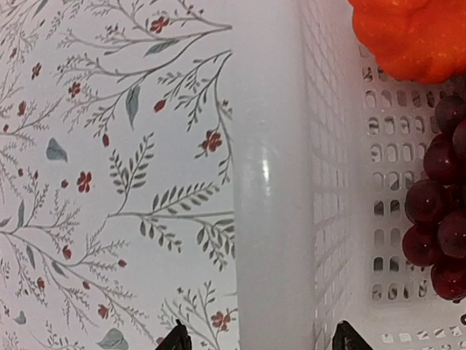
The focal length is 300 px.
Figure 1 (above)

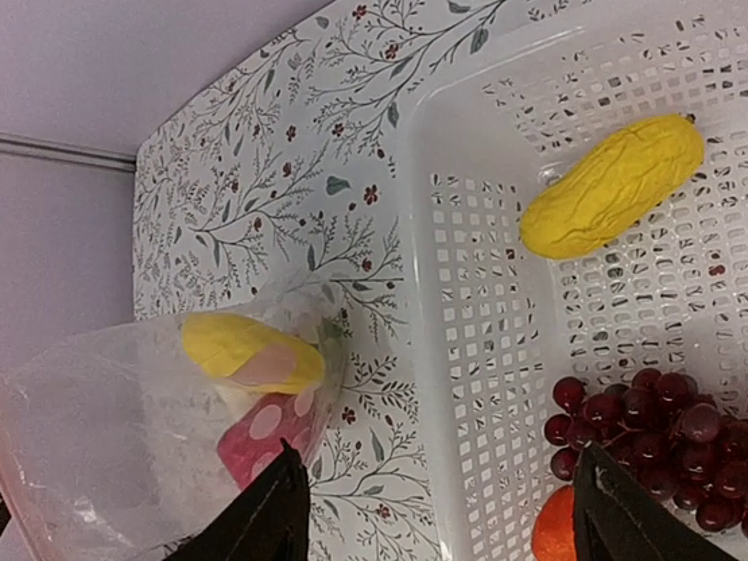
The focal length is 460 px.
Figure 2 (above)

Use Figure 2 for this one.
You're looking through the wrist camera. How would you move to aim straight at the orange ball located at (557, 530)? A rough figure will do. I'd say 3 inches right and 6 inches down.
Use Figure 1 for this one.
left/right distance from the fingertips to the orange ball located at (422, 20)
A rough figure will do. Just about 3 inches right.
